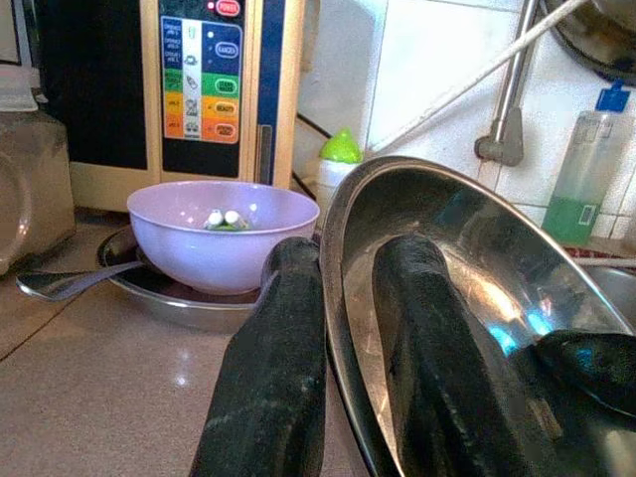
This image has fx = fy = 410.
Question: In the actual world, the green-liquid bottle at column 585, row 179 is how far from point column 450, row 200, in mm?
Answer: 442

Question: How far from the camera would you say point column 439, row 260 is, in mm?
Answer: 93

Question: How far is the green-liquid bottle at column 585, row 179 from where the picture was taken, in mm?
Answer: 514

Question: Find the distance between the cream appliance at column 268, row 89 and the camera. Measure in mm.
Answer: 358

Question: How much greater is the camera distance to point column 335, row 142 than to point column 90, row 419, in mm?
Answer: 258

Question: In three-dimensional space, how far apart are the cream appliance at column 268, row 89 and point column 196, row 290, in mm?
Answer: 191

Question: Tell me the distance from the viewpoint to point column 308, row 158. Measure in mm.
Answer: 538

